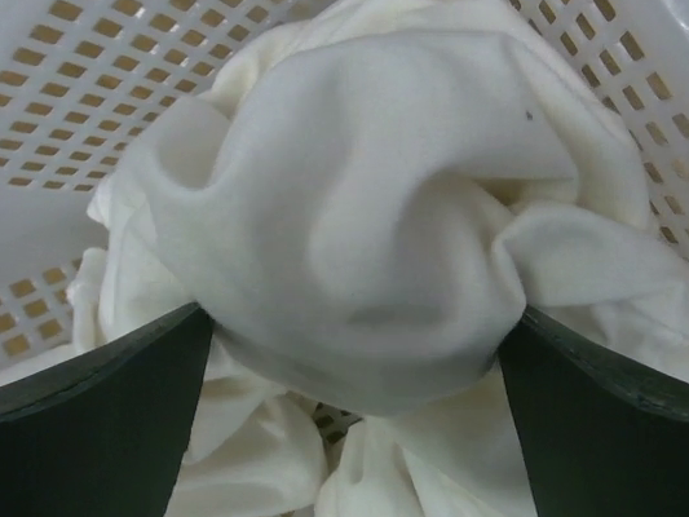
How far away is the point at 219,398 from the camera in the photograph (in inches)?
6.98

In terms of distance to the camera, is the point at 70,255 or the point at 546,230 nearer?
the point at 546,230

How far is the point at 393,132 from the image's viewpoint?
10.6 cm

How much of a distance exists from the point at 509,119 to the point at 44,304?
205mm

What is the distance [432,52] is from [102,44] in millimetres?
116

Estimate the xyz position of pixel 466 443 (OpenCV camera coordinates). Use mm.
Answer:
(37, 57, 156)

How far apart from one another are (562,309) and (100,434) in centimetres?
10.7

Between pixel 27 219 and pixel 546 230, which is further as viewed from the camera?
pixel 27 219

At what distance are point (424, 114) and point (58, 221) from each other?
0.622 ft

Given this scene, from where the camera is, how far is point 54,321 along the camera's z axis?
0.222 metres

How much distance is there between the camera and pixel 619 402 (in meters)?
0.074

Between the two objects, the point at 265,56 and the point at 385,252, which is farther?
the point at 265,56

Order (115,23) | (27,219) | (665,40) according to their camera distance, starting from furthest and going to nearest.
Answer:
1. (27,219)
2. (115,23)
3. (665,40)

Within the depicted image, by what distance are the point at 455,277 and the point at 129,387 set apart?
0.233 ft

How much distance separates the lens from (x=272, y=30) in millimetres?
191

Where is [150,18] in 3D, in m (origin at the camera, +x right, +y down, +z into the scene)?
(-0.063, -0.078, 0.167)

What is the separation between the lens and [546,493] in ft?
0.352

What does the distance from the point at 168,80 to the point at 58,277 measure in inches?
4.00

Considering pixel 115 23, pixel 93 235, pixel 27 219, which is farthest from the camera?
pixel 93 235

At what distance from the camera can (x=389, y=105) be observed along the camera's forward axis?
10.6 cm

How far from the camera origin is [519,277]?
12.2 centimetres

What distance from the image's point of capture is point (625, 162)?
0.415 feet

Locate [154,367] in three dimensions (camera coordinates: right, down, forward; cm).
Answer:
(-4.1, 2.3, 11.2)
